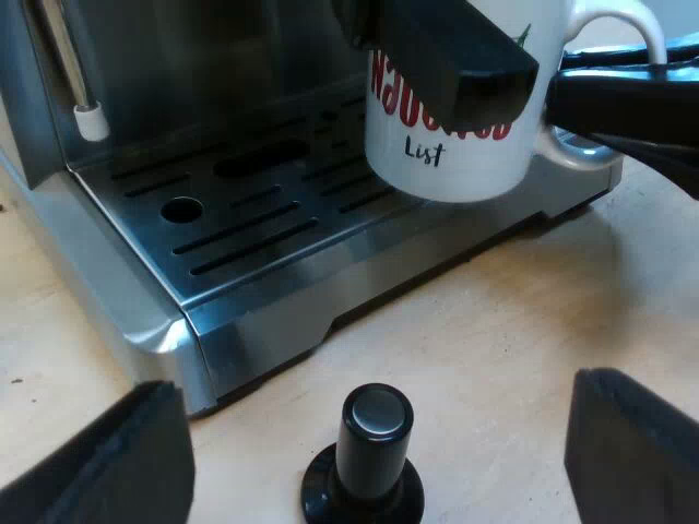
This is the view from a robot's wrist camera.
Quick check: how far is the mug located at [481, 164] from the tamper located at [375, 430]? Answer in a sentence.
Going straight from the mug located at [481, 164] to the tamper located at [375, 430] covers 12.3cm.
What distance is there between the machine located at [273, 295] and the spot at pixel [27, 460]? Reply in plain English.
Straight-line distance, the machine located at [273, 295] to the spot at pixel [27, 460]: 12.0cm.
How distant is the table located at [524, 360] from the spot at pixel [547, 483]? Answer in a sentence.
distance from the spot at pixel [547, 483] to the table located at [524, 360] is roughly 6.6cm
What's the distance to the mug located at [481, 164] from the camera position? Answer in a sentence.
The camera is separated from the mug located at [481, 164] by 27.7cm.
What's the spatial distance between the spot at pixel [156, 442] and the spot at pixel [410, 310]? Answer in a sentence.
In the real scene, the spot at pixel [156, 442] and the spot at pixel [410, 310] are separated by 25.4cm, point to point.
How much distance lies between the spot at pixel [362, 121] and the spot at pixel [418, 62], point to point? Answer in a sentence.
The spot at pixel [362, 121] and the spot at pixel [418, 62] are 22.8cm apart.
Say which is more distant from the camera: the spot at pixel [561, 69] or the tamper located at [375, 430]. Answer in a sentence.
Depth comparison of the spot at pixel [561, 69] and the tamper located at [375, 430]: the farther is the spot at pixel [561, 69].
What depth would a depth sensor at the camera report for the table located at [524, 360]? Answer in a sentence.
Along the camera's viewing axis, the table located at [524, 360] is 33.2cm out.
